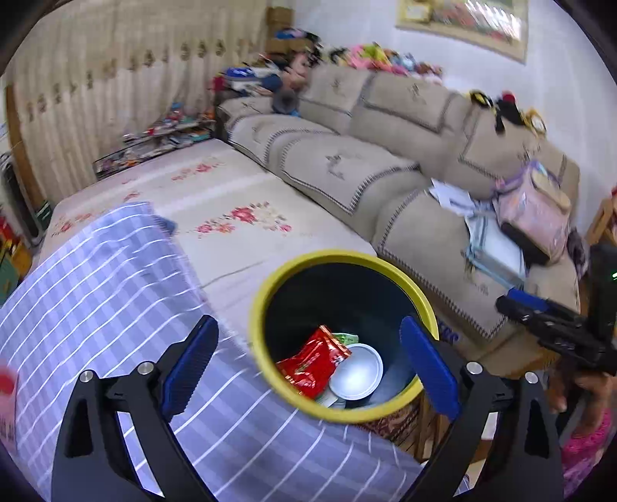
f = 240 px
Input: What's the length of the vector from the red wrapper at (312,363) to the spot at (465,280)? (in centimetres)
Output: 64.9
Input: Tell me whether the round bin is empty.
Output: No, it has items inside.
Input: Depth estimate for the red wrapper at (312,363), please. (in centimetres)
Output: 31.9
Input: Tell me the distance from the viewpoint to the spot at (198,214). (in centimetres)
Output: 114.3
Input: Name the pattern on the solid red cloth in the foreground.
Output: The cloth is blue, with white checks.
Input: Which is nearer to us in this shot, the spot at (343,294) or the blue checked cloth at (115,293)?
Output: blue checked cloth at (115,293)
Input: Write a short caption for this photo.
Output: Robot gripper in a cluttered living room
